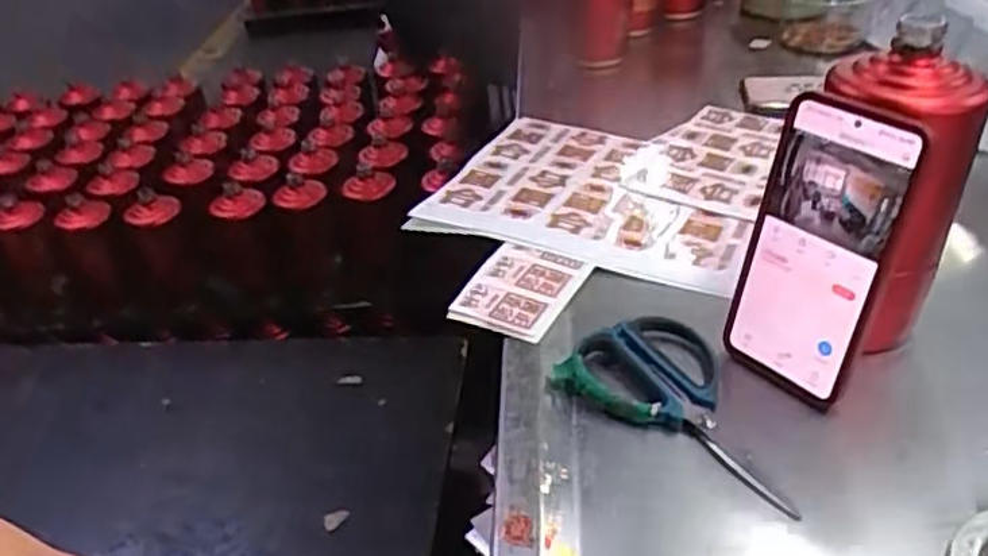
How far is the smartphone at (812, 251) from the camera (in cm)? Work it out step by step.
Edges: (863, 105), (769, 382)
Physical span across the view ≈ 16.6 cm
Span in the image = √((863 - 769)² + (382 - 105)²) = 293 px
Focal length ≈ 840 px
Distance = focal length × physical span / span in the image = 840 × 16.6 / 293 = 47.6 cm
